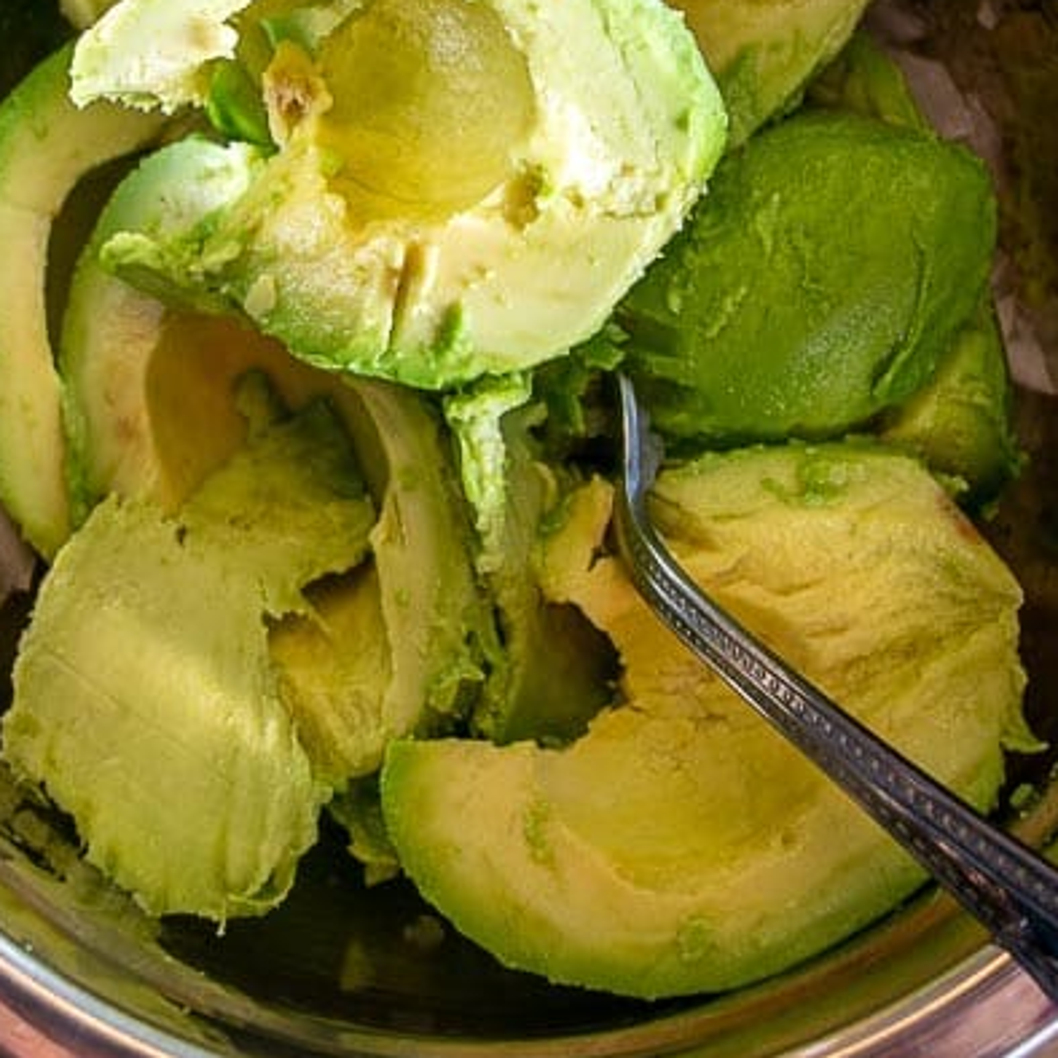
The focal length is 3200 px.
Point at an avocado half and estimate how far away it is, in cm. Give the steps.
Pixel: (406, 124)
Opposite edges: (73, 76), (712, 162)
Size in pixels = sqrt((712 - 73)**2 + (162 - 76)**2) = 645 px
Real size ~ 7.6 cm
Depth = focal length * real size / size in pixels = 3200 * 7.6 / 645 = 37.7 cm
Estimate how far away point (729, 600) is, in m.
0.400
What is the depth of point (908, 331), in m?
0.408
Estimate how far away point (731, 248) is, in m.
0.406
